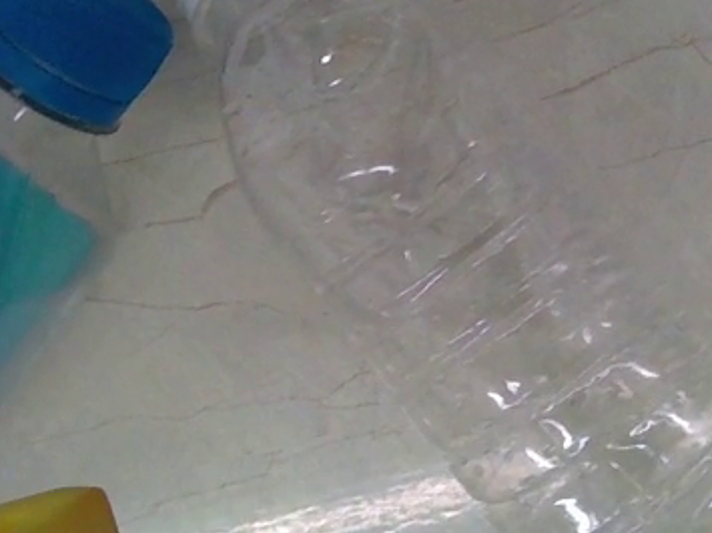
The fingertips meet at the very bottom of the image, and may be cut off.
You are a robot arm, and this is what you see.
Is the blue-capped bottle at 15,169 positioned to the left or right of the gripper in this frame?
[A] right
[B] left
Answer: B
Say the depth of the blue-capped bottle at 15,169.
[A] 18 cm
[B] 32 cm
[C] 59 cm
Answer: A
Check whether the end effector's approach axis comes within 5 cm of the white-capped bottle at 486,349.
[A] Yes
[B] No
Answer: A
How far is the white-capped bottle at 486,349 from me, looking through this camera?
[A] 70 cm
[B] 138 cm
[C] 35 cm
[D] 18 cm
Answer: D
